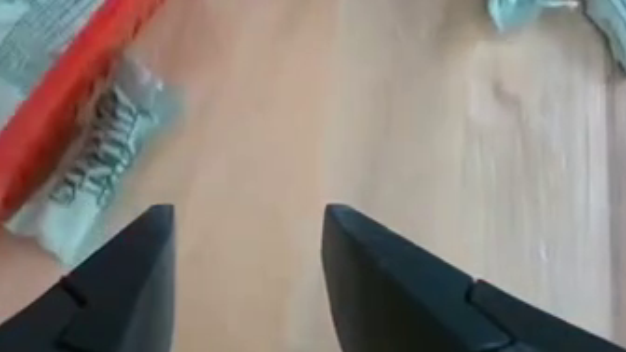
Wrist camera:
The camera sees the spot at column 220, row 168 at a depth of 6.5 in.
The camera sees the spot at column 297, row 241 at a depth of 6.5 in.
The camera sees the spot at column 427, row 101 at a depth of 7.4 in.
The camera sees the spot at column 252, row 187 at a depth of 6.5 in.
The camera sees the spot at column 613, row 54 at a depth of 8.2 in.
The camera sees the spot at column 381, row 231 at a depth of 3.9 in.
